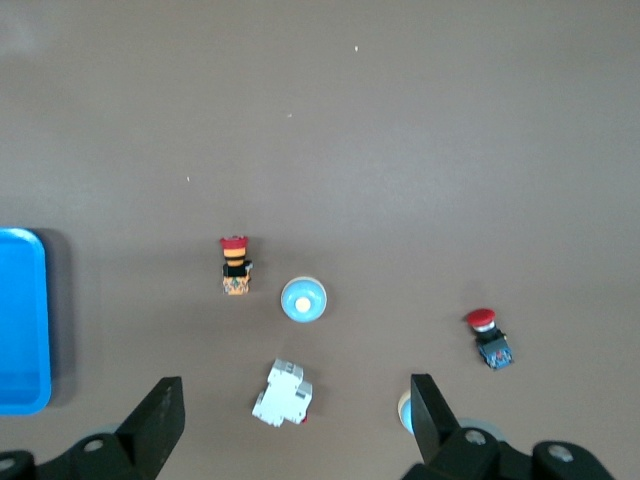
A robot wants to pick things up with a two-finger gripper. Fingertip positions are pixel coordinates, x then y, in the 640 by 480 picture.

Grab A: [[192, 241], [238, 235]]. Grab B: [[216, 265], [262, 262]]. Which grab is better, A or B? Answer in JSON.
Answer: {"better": "B", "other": "finger_hits_object"}

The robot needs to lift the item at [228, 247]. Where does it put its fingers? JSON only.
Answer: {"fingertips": [[218, 264], [260, 263]]}

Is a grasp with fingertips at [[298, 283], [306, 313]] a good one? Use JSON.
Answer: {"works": false, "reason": "too_narrow"}

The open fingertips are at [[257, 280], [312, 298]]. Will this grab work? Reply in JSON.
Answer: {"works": false, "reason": "finger_hits_object"}

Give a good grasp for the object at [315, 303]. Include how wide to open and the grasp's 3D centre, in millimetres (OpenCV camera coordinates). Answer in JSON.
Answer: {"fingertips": [[276, 289], [332, 305]], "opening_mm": 81, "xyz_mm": [-25, 78, 541]}

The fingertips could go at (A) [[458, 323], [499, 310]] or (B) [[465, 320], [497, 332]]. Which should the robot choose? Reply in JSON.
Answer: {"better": "A", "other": "finger_hits_object"}

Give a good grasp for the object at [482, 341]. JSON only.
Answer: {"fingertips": [[467, 343], [507, 329]]}

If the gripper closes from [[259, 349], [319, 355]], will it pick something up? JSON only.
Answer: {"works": false, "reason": "misses"}

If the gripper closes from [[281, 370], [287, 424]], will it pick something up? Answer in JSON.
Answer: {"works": false, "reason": "finger_hits_object"}

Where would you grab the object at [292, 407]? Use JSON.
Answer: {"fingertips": [[256, 384], [317, 398]]}

